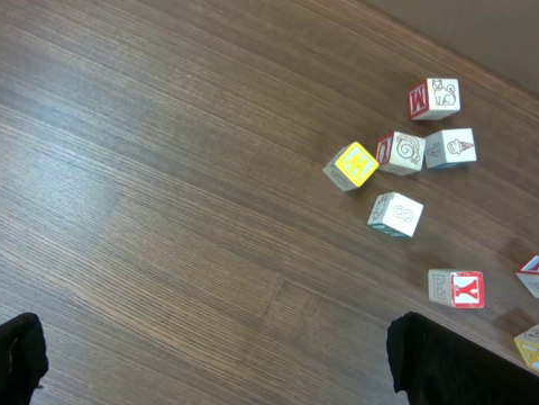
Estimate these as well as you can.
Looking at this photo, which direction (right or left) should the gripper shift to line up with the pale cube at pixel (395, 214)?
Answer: right
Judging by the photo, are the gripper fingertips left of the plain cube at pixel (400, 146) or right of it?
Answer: left
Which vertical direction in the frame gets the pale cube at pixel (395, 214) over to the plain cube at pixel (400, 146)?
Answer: up
